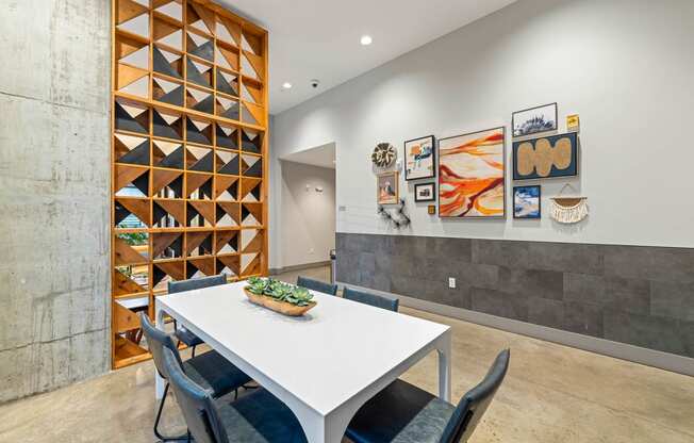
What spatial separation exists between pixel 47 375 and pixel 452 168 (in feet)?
14.4

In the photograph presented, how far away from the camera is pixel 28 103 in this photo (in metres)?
2.15

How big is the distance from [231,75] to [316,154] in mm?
2970

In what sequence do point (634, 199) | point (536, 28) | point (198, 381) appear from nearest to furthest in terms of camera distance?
1. point (198, 381)
2. point (634, 199)
3. point (536, 28)

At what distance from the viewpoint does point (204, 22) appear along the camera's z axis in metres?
3.15

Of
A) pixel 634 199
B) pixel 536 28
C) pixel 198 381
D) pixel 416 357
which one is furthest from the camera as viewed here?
pixel 536 28

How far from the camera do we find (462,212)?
3.66 metres

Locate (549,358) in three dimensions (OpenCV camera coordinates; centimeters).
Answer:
(189, 127, 269)

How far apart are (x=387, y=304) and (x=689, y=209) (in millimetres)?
2680

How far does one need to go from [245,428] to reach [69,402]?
1.87 metres

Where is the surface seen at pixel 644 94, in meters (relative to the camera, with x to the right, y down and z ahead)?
(2.63, -1.13, 2.56)

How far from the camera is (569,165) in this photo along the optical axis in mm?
2871

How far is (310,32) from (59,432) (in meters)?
4.45

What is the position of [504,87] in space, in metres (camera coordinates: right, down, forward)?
(1.82, -1.55, 3.35)

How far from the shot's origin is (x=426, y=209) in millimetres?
4039

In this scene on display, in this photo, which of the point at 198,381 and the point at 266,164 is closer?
the point at 198,381

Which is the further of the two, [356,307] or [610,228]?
[610,228]

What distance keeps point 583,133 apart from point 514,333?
2.21 metres

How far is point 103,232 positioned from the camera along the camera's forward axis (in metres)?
2.46

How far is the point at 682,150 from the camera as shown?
2408 millimetres

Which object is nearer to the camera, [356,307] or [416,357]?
[416,357]

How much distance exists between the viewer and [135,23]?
3436 millimetres

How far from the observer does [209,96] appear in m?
3.14
